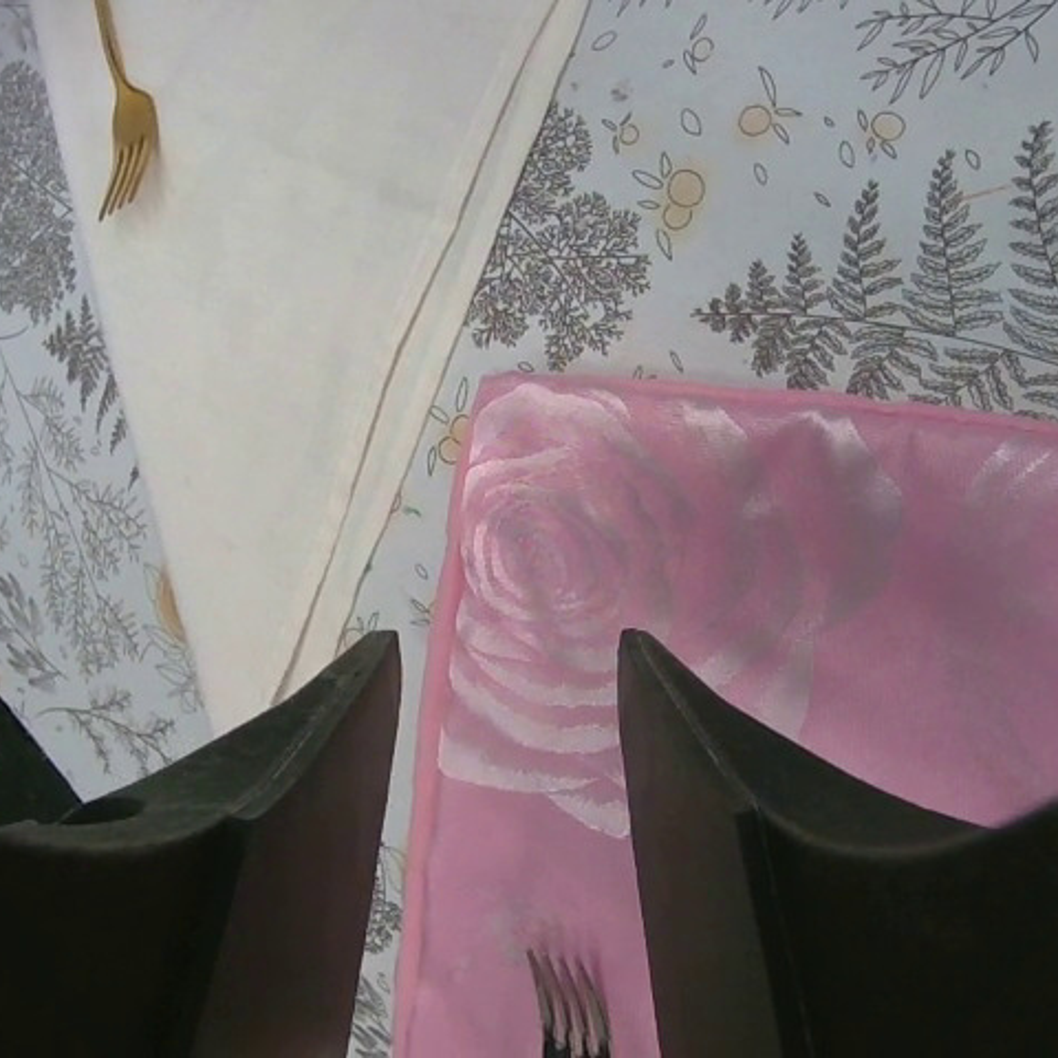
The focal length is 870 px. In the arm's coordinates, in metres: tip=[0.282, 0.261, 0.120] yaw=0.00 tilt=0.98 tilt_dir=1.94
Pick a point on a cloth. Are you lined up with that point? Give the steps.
Cloth: pixel (957, 600)
Spot straight below the gripper: (676, 614)
Offset right in the picture ≈ 0.068 m
Offset up in the picture ≈ 0.006 m
Picture right, in the arm's axes = (cos(yaw), sin(yaw)) = (cos(0.00), sin(0.00)) = (1.000, 0.000)
Picture up, in the arm's axes = (-sin(yaw), cos(yaw)) = (0.000, 1.000)
Move = offset right · picture right + offset up · picture up = 0.068 · (1.000, 0.000) + 0.006 · (0.000, 1.000) = (0.068, 0.006) m
New position = tip + move = (0.282, 0.261) + (0.068, 0.006) = (0.350, 0.267) m
Length of the move = √(0.068² + 0.006²) = 0.068 m
Lined up (within 0.02 m)? 0.068 ≥ 0.02, so no
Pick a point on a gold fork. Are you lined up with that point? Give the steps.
Gold fork: pixel (133, 120)
Spot straight below the gripper: (676, 614)
Offset right in the picture ≈ -0.220 m
Offset up in the picture ≈ 0.187 m
Picture right, in the arm's axes = (cos(yaw), sin(yaw)) = (cos(0.00), sin(0.00)) = (1.000, 0.000)
Picture up, in the arm's axes = (-sin(yaw), cos(yaw)) = (0.000, 1.000)
Move = offset right · picture right + offset up · picture up = -0.220 · (1.000, 0.000) + 0.187 · (0.000, 1.000) = (-0.220, 0.187) m
New position = tip + move = (0.282, 0.261) + (-0.220, 0.187) = (0.062, 0.448) m
Length of the move = √((-0.220)² + 0.187²) = 0.289 m
Lined up (within 0.02 m)? 0.289 ≥ 0.02, so no
